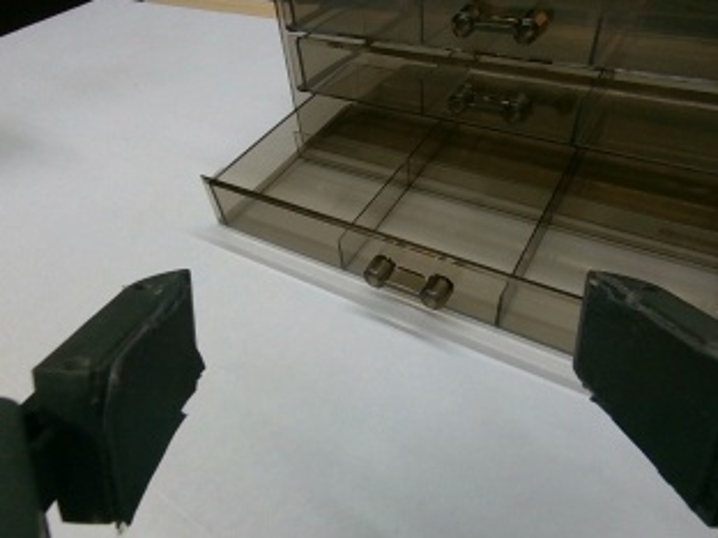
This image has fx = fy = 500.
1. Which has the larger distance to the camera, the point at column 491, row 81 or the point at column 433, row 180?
the point at column 433, row 180
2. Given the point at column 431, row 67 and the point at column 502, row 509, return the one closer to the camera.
the point at column 502, row 509
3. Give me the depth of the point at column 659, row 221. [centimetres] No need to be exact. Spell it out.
twenty-three centimetres
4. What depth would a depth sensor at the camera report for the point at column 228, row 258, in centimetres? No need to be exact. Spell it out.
twenty-four centimetres
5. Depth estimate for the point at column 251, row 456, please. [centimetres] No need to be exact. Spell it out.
seventeen centimetres
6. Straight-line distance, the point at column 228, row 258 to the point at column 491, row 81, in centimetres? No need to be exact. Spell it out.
fourteen centimetres
